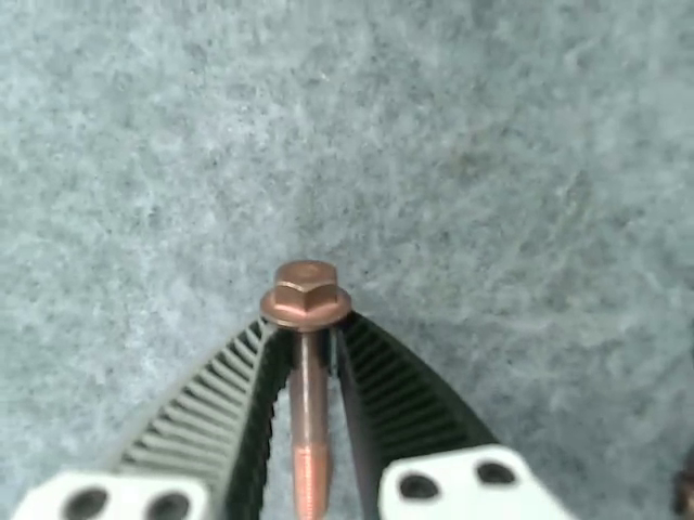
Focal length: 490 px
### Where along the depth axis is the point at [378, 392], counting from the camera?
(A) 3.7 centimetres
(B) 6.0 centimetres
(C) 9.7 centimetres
C

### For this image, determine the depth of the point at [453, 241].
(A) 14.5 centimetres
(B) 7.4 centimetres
A

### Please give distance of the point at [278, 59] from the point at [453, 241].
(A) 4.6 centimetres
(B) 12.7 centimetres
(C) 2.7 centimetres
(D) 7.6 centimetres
D

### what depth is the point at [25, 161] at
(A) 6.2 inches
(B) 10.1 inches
A

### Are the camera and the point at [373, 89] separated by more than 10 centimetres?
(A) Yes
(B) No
A

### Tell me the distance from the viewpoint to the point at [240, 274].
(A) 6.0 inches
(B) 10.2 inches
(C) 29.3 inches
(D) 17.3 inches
A

